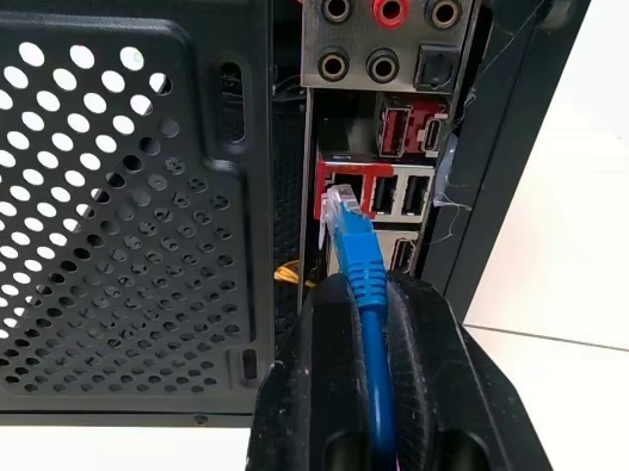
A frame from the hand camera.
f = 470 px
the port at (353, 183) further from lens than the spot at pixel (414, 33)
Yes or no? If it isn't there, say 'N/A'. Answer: yes
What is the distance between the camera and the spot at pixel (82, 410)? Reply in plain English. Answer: The range from the camera to the spot at pixel (82, 410) is 19.4 centimetres.
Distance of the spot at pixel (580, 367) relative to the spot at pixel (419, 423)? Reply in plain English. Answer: The vector from the spot at pixel (419, 423) to the spot at pixel (580, 367) has a length of 21.7 centimetres.
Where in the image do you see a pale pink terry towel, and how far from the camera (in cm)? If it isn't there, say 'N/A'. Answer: N/A
